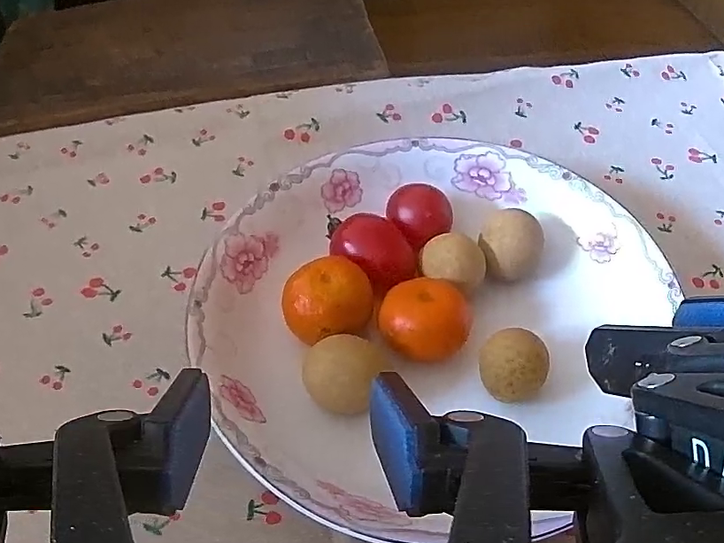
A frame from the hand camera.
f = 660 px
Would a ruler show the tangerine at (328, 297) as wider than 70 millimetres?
no

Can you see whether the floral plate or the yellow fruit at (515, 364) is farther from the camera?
the floral plate

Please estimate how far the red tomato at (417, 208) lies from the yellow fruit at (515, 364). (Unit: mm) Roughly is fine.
about 80 millimetres

